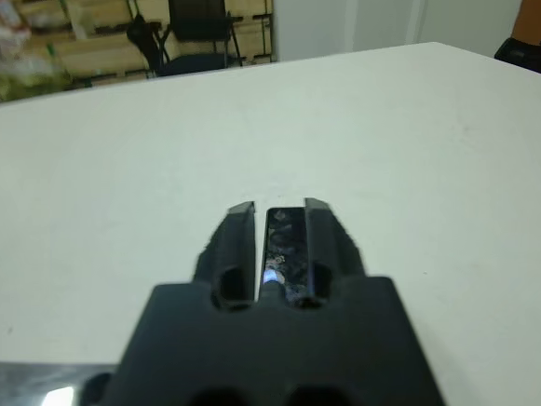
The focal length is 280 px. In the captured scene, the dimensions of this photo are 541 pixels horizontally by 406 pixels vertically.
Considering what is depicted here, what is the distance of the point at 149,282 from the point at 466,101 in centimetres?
40.5

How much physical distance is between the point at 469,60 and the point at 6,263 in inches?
26.27

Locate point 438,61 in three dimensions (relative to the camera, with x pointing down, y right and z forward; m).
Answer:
(-0.248, 0.295, 0.487)

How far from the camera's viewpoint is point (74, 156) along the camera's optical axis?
0.298 metres

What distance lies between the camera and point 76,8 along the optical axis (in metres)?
2.124

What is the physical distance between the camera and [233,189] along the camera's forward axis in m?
0.234

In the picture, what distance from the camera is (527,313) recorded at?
13.3cm

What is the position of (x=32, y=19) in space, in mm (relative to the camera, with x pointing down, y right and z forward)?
(-1368, -1771, 2100)

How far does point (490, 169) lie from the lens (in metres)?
0.232

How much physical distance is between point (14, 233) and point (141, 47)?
6.787 feet

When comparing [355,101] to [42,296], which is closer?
[42,296]

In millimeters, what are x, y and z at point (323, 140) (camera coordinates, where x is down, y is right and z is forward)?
(-66, 56, 291)

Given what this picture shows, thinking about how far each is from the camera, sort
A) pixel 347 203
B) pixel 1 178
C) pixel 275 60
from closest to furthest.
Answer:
1. pixel 347 203
2. pixel 1 178
3. pixel 275 60

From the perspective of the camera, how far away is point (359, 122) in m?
0.320

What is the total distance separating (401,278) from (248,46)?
264.2 cm

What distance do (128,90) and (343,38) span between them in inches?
91.38

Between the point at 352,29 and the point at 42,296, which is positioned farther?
the point at 352,29

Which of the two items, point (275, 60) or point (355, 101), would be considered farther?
point (275, 60)

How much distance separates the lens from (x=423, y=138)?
281mm

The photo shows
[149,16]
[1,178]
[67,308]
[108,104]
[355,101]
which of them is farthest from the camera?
[149,16]

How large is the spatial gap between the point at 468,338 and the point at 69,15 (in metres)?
2.966

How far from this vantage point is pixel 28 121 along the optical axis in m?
0.387

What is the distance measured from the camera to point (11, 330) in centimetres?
14.5
